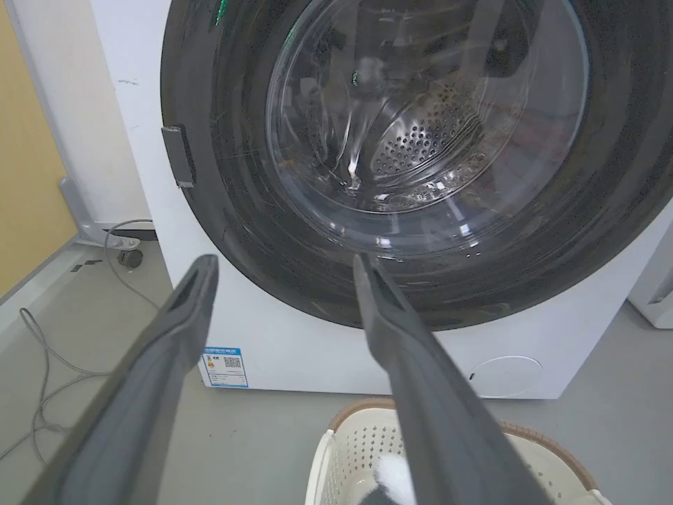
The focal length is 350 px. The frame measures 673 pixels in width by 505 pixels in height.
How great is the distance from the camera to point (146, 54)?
29.4 centimetres

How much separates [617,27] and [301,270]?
14.22 inches

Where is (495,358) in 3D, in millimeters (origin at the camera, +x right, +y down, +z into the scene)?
(237, 159, 546)

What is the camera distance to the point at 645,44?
0.282 m

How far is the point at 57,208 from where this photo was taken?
0.852m

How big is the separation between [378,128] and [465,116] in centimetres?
9.2

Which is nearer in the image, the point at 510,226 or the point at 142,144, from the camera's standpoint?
the point at 142,144

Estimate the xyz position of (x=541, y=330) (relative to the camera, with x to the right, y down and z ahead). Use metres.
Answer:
(0.284, 0.108, 0.512)

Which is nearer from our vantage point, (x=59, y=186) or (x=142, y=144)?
(x=142, y=144)

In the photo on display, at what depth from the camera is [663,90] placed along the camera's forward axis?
11.72 inches

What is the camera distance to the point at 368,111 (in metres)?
0.373

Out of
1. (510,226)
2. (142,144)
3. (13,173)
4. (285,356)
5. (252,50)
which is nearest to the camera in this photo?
(252,50)

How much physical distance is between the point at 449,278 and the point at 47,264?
100.7 cm

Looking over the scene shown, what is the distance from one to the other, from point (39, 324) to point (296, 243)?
31.02 inches

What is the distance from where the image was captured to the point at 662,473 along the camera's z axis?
0.548 meters

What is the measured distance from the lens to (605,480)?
537 millimetres

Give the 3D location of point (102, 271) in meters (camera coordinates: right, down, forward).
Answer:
(-0.690, 0.057, 0.930)

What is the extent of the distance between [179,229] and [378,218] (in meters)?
0.248

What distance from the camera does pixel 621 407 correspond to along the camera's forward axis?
63.9cm

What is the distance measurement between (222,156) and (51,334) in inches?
29.37

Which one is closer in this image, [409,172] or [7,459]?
[409,172]

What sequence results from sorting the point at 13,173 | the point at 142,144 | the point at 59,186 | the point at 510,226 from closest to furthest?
the point at 142,144 → the point at 510,226 → the point at 13,173 → the point at 59,186

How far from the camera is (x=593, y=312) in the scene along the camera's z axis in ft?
1.619
